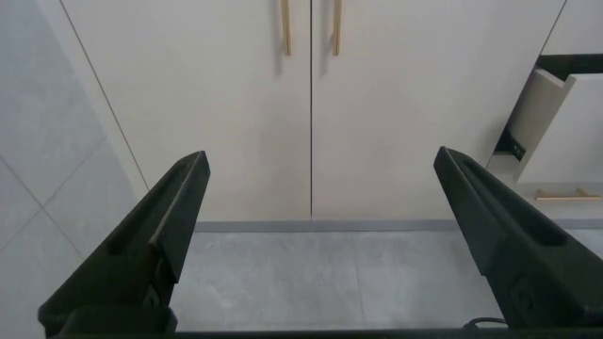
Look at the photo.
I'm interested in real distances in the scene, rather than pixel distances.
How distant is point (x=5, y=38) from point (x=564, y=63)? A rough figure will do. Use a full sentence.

The vector from point (x=564, y=63) to point (x=5, y=38) has a length of 0.93 m.

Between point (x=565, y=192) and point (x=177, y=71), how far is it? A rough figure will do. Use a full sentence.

A string stretched from point (x=177, y=71) to point (x=565, y=192) would measure 0.96 m.

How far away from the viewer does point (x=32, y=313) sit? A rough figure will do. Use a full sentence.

By my estimate, point (x=32, y=313) is 0.48 m from the camera.

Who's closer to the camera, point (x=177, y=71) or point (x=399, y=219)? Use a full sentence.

Comparing point (x=177, y=71) and point (x=399, y=219), the smaller distance from the camera belongs to point (x=177, y=71).

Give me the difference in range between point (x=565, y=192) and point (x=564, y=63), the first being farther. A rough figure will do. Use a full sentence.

Behind point (x=564, y=63), at a greater camera distance, sits point (x=565, y=192), by 0.22 m.

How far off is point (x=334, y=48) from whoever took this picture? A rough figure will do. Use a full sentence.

The distance from the camera to point (x=334, y=48) is 0.52 m.

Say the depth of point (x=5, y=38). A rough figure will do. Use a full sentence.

From where the picture was taken, point (x=5, y=38) is about 0.44 m away.

